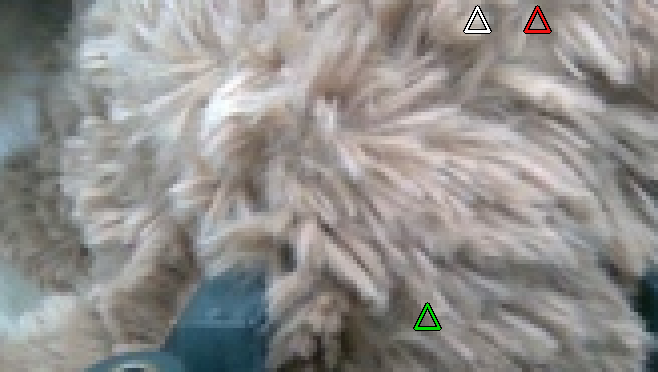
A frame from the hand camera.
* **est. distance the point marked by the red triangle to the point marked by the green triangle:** 35 millimetres
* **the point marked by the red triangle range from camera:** 71 millimetres
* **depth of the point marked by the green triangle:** 69 millimetres
